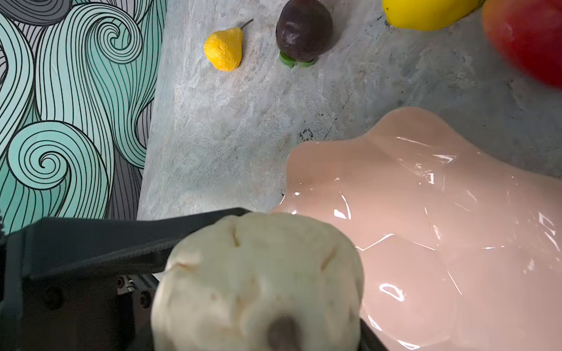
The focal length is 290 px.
need distance the spot at <79, 68> to the spot at <42, 23>
a) 2.1 cm b) 9.6 cm c) 20.2 cm d) 4.5 cm
-> b) 9.6 cm
What is the depth value of the spot at <501, 152>?
a) 22.1 cm b) 5.7 cm c) 11.3 cm
-> a) 22.1 cm
Any idea how far the spot at <347, 81> is from the spot at <501, 152>?
a) 14.6 cm b) 35.3 cm c) 22.7 cm d) 54.9 cm
-> a) 14.6 cm
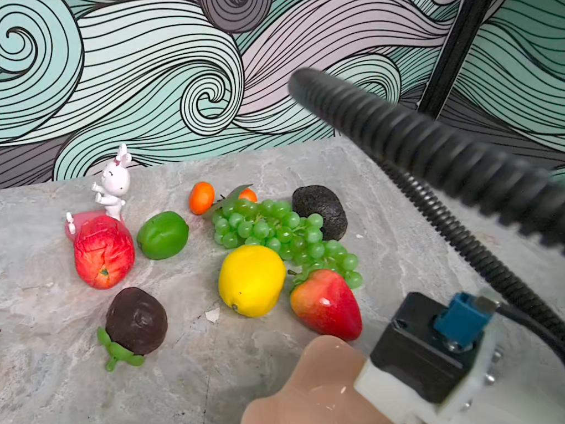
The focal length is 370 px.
need distance the spot at <528, 41> to the spot at <8, 330>
a) 26.1 cm b) 14.3 cm c) 87.4 cm d) 47.8 cm
-> c) 87.4 cm
What is the depth value of the spot at <60, 256>?
a) 27.9 cm b) 58.1 cm c) 84.0 cm d) 40.2 cm
-> d) 40.2 cm
Any idea how far the spot at <527, 274> is from the spot at <558, 25>?
a) 39.6 cm b) 84.4 cm c) 18.6 cm d) 179.9 cm
-> a) 39.6 cm
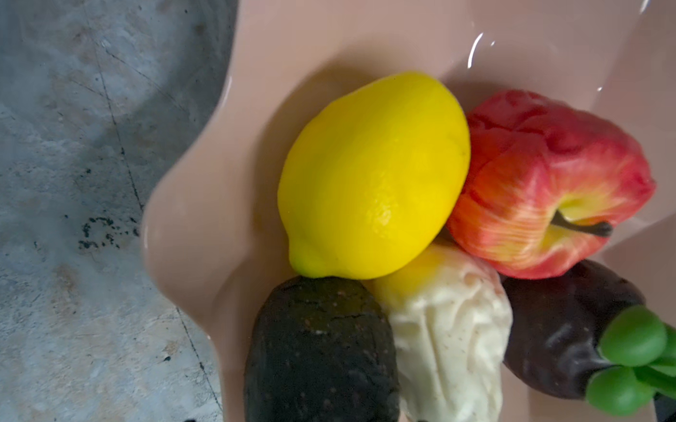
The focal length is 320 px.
need distance the spot at <147, 421> to the spot at <206, 242>
a) 13.1 cm b) 20.4 cm
-> a) 13.1 cm
What is the depth value of the spot at <510, 88>?
a) 17.1 cm b) 10.0 cm
-> a) 17.1 cm
Any idea how far the spot at <433, 368> is from the spot at <140, 98>?
a) 71.4 cm b) 34.7 cm c) 16.9 cm d) 8.2 cm
-> c) 16.9 cm
